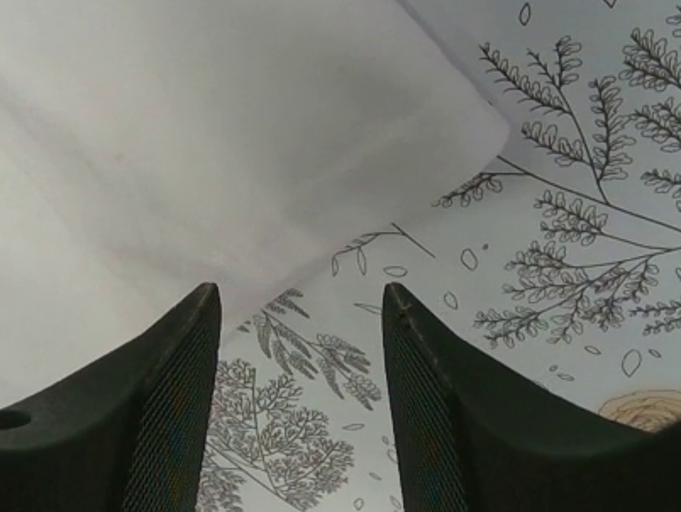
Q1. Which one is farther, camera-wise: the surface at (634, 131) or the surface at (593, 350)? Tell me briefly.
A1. Farther: the surface at (593, 350)

